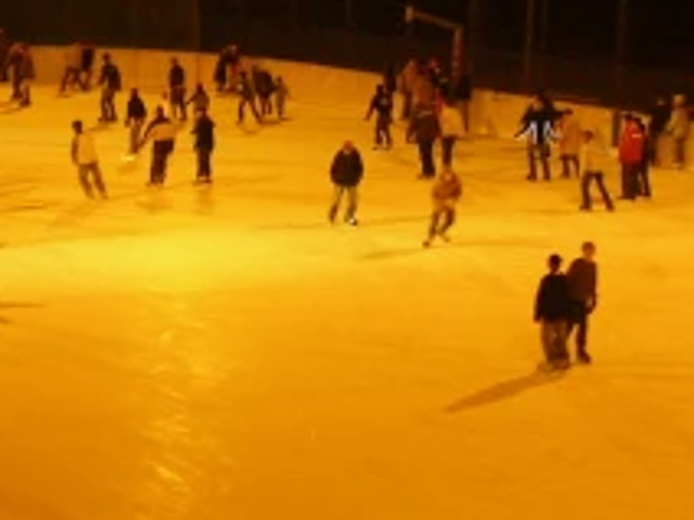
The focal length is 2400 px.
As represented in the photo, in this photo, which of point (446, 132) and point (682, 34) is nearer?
point (446, 132)

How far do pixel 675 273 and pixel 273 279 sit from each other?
15.4 ft

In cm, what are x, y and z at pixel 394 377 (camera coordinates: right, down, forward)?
(42, 105, 2153)

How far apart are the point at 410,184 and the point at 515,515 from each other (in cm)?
1792

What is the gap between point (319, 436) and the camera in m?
19.2

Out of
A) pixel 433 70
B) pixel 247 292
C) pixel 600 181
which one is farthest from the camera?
pixel 433 70

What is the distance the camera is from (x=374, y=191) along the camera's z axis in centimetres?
3394

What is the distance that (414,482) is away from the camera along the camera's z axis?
17897 mm

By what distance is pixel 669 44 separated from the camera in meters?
50.6

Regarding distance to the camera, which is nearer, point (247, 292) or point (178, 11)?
point (247, 292)

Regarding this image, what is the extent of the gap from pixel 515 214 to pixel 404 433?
12934mm

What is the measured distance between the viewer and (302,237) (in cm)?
2944

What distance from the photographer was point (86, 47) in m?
49.5

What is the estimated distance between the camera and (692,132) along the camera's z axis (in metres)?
37.3

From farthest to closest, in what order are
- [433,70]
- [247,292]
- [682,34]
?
[682,34] > [433,70] > [247,292]

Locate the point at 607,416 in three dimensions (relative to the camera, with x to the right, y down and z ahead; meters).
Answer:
(2.16, 1.31, 20.28)

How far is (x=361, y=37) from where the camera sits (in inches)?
2021

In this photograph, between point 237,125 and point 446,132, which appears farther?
point 237,125

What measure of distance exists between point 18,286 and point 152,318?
7.42 ft

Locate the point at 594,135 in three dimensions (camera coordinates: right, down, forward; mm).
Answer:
(3312, -1677, 32677)

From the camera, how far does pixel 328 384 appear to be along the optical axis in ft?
69.6

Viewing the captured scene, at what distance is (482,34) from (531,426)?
111 feet

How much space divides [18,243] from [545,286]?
8.59 meters
